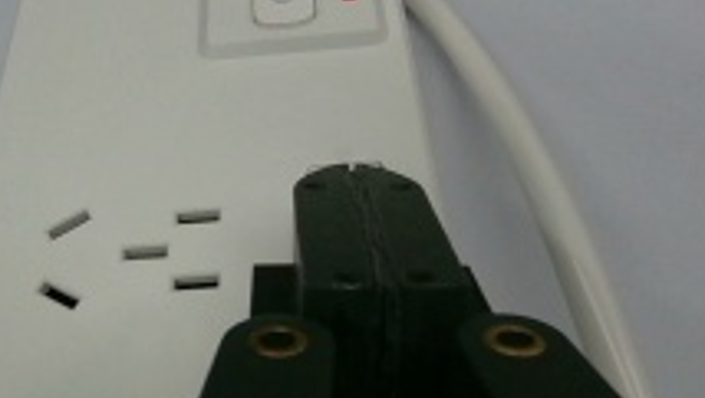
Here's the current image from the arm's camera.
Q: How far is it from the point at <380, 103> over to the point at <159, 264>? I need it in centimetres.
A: 5.2 cm.
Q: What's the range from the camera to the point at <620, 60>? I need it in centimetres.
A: 17.7 cm.
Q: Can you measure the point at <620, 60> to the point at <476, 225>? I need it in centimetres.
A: 6.0 cm.
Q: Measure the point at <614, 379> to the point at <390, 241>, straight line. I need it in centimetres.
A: 4.5 cm.
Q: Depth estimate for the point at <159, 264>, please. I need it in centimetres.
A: 11.9 cm.
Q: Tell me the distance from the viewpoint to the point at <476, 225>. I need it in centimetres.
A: 15.3 cm.
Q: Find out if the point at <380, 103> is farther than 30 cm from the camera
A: No.
